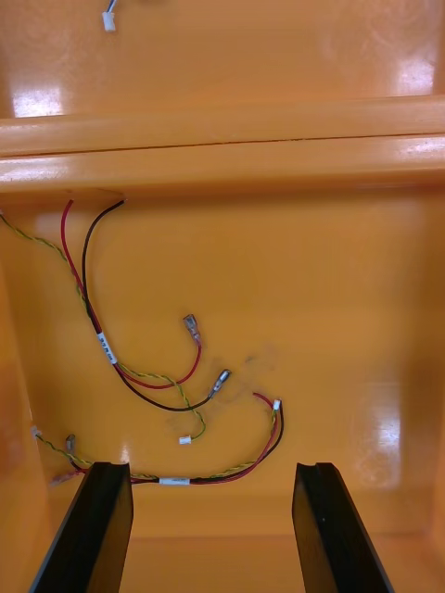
* **camera-to-surface at (198,519) distance:** 11 inches.
* **the surface at (63,278) observed depth:** 9 inches.
* **distance the surface at (429,283) to the surface at (288,522):** 8 inches.
* **the surface at (288,522) depth (from camera):** 11 inches.
* **true distance the surface at (230,530) to the surface at (424,569):** 6 inches.
* **the surface at (298,58) distance from the surface at (198,519):** 13 inches.
